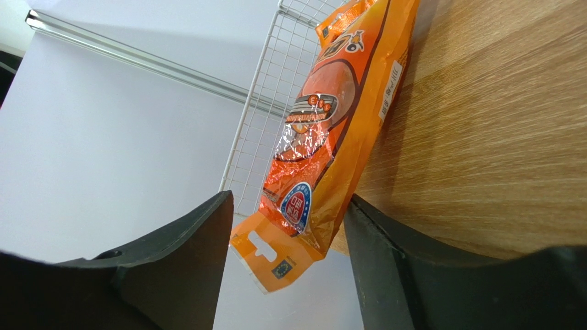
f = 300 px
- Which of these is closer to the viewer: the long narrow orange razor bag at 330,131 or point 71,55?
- The long narrow orange razor bag at 330,131.
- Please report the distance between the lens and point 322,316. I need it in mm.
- 798 millimetres.
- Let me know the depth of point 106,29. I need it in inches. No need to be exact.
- 26 inches.
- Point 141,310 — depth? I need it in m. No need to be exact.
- 0.06 metres.
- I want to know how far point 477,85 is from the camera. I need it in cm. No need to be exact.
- 11 centimetres.
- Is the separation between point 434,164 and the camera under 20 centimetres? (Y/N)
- Y.
